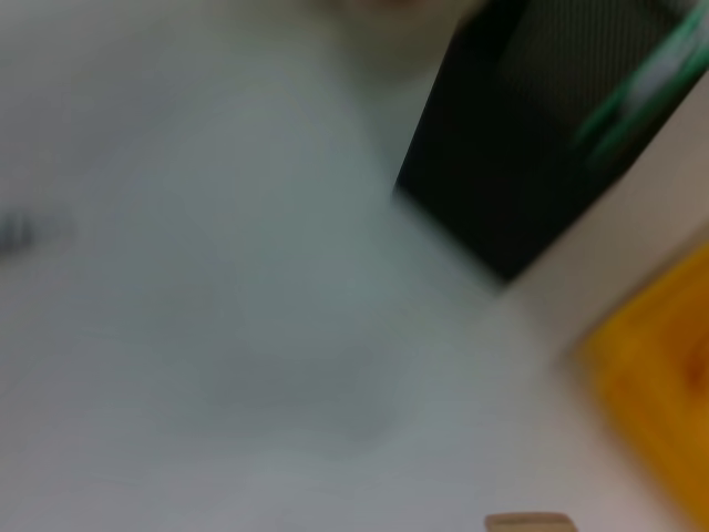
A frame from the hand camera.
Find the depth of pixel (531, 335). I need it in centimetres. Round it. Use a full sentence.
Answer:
Pixel (531, 335) appears at a camera distance of 30 centimetres.
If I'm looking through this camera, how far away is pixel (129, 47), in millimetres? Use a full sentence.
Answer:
The distance between the lens and pixel (129, 47) is 325 millimetres.
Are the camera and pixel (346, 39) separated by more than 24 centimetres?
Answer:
yes
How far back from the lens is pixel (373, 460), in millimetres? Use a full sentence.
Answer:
The camera sees pixel (373, 460) at a depth of 277 millimetres.
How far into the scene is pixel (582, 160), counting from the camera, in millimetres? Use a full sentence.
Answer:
Looking through the camera, pixel (582, 160) is about 215 millimetres away.
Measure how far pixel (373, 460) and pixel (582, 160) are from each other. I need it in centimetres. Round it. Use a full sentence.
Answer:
Between pixel (373, 460) and pixel (582, 160), the distance is 15 centimetres.
